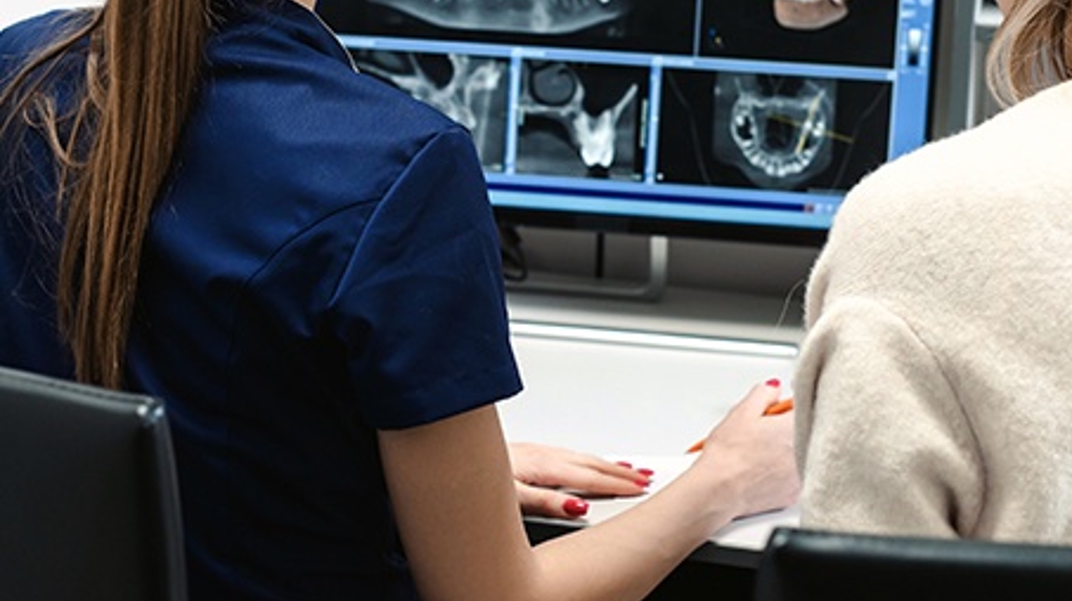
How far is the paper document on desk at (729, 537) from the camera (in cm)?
237.8
